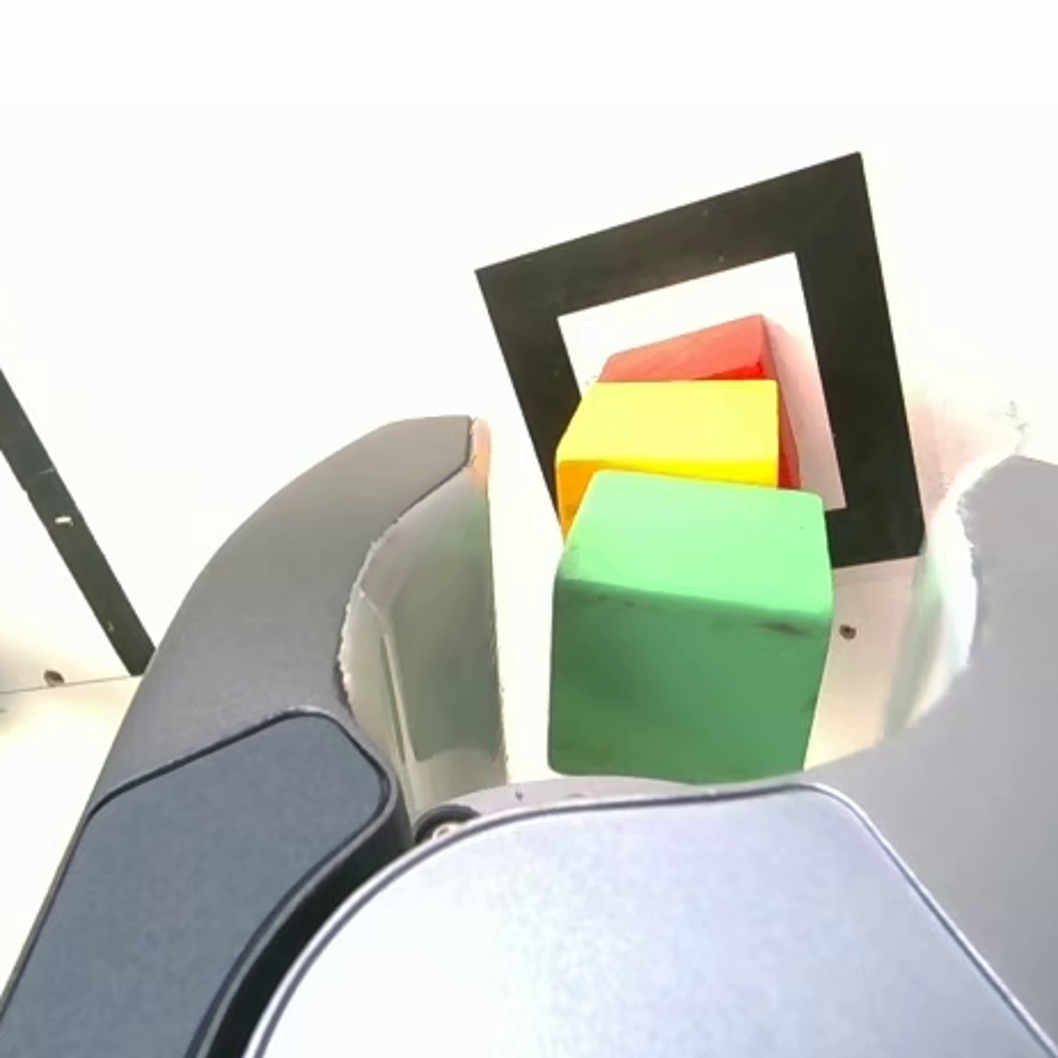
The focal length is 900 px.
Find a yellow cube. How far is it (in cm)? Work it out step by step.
Position in the image: (669, 433)
Edge pixels: (555, 463), (779, 414)
Apparent size = √((779 - 555)² + (463 - 414)²) = 229 px
Real size ≈ 4.4 cm
Distance from the camera = focal length · real size / apparent size = 900 · 4.4 / 229 = 17.3 cm
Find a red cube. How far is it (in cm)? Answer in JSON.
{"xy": [695, 356], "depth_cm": 21.2}
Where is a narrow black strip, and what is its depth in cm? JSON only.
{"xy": [42, 486], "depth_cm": 31.8}
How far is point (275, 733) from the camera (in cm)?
7.2
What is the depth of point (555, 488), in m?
0.262
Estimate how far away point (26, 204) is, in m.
0.269
